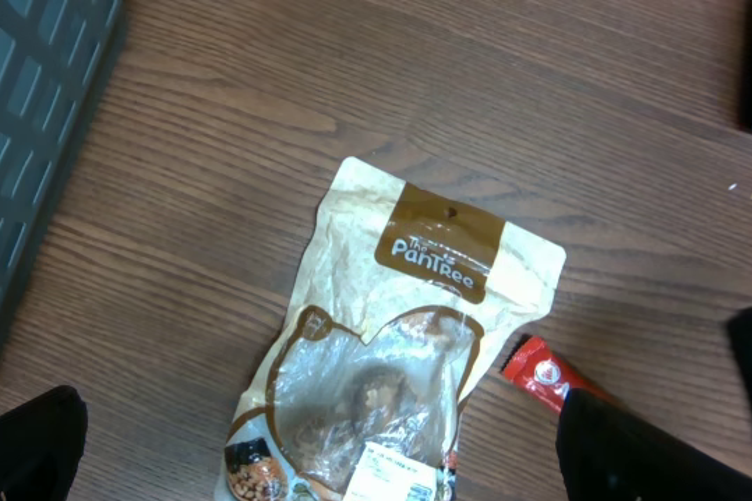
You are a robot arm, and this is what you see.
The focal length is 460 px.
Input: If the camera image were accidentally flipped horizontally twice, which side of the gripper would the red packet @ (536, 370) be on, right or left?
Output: right
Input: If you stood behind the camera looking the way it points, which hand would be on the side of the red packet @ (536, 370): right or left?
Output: right
